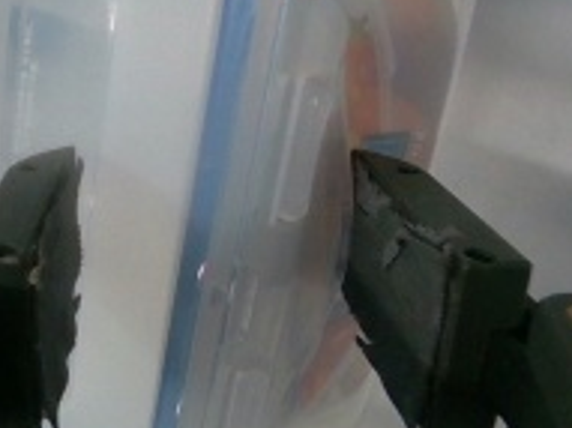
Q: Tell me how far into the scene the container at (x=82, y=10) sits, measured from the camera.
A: From where the picture was taken, the container at (x=82, y=10) is about 9.8 cm away.
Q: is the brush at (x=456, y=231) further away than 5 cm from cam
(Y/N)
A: I can't see the brush here.
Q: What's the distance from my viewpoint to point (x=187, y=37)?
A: The depth of point (x=187, y=37) is 8.3 cm.
